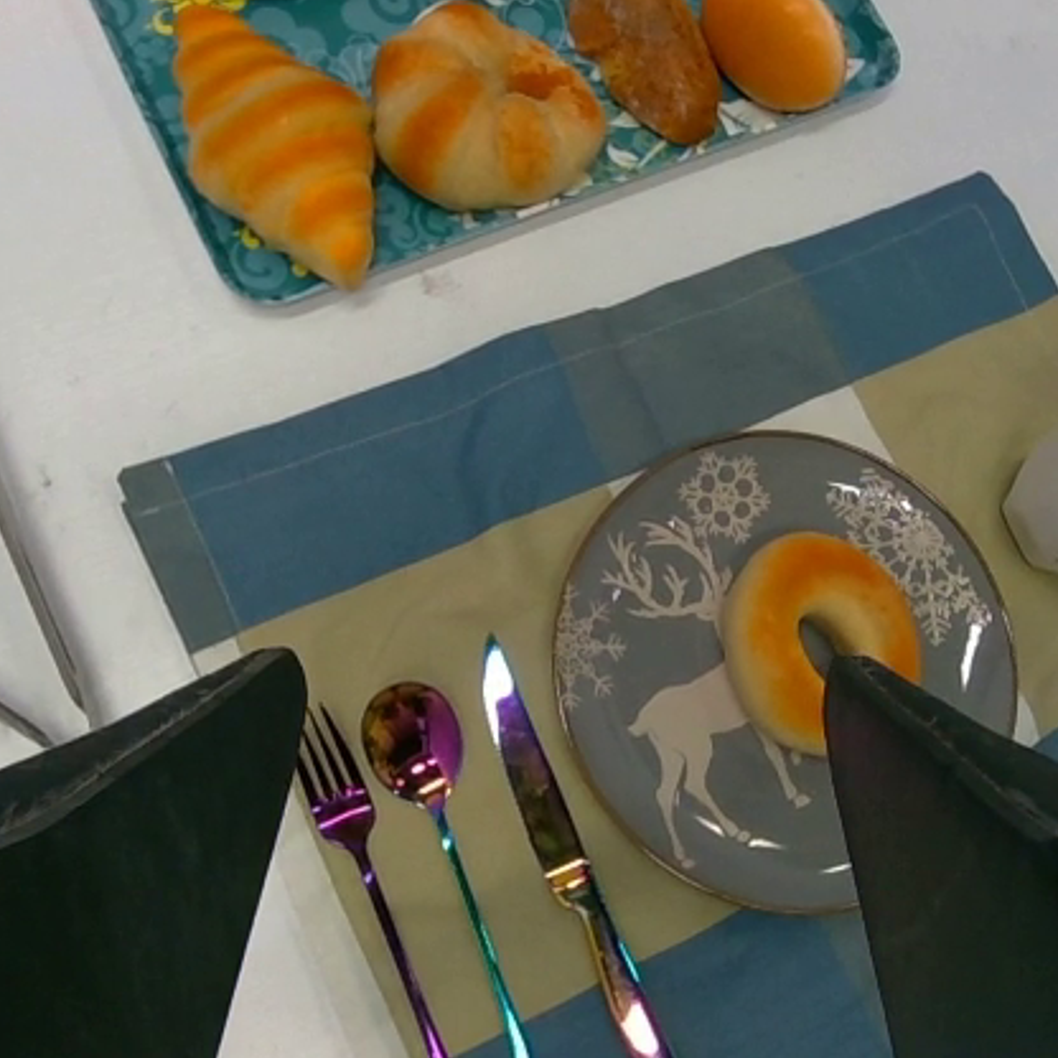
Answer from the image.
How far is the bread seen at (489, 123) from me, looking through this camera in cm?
approx. 44.1 centimeters
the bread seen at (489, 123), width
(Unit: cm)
approx. 10.2 centimeters
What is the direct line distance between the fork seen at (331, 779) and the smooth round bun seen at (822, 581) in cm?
approx. 22.0 centimeters
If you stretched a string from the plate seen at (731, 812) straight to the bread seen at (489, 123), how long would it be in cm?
approx. 32.1 centimeters
